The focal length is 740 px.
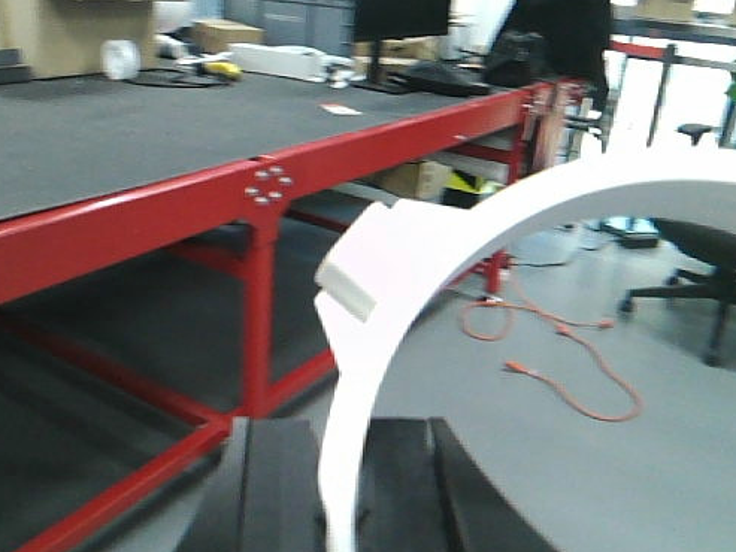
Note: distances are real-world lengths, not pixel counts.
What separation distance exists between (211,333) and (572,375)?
1141 mm

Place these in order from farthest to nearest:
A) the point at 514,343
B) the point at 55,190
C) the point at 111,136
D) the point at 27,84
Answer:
the point at 514,343 > the point at 27,84 > the point at 111,136 > the point at 55,190

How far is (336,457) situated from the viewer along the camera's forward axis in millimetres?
99

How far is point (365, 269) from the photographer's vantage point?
137mm

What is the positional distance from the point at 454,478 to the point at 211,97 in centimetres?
194.8

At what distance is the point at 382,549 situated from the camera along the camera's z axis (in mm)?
84

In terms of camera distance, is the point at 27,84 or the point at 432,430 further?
the point at 27,84

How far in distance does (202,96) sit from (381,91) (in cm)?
53.8

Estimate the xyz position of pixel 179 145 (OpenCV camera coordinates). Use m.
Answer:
(-0.374, -0.259, 1.451)

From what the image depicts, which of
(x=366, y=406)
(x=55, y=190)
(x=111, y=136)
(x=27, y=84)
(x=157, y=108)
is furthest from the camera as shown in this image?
(x=27, y=84)

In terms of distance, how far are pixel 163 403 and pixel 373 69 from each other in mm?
1172

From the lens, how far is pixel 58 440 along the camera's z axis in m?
1.748

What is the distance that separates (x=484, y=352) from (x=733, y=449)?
0.748 metres

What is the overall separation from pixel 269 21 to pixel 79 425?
171.5 centimetres

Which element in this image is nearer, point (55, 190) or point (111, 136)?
point (55, 190)

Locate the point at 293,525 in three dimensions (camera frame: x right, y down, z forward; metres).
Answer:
(-0.009, 0.030, 0.090)

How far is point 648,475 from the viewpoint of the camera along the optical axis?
187.3cm

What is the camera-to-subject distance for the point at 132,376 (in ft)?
6.277

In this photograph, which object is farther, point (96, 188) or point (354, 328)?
point (96, 188)

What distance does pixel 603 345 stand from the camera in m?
2.523

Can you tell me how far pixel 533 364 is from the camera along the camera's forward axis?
2.365 metres

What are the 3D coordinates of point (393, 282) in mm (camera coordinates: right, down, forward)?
(4, 1, 119)

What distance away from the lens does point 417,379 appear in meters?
2.239
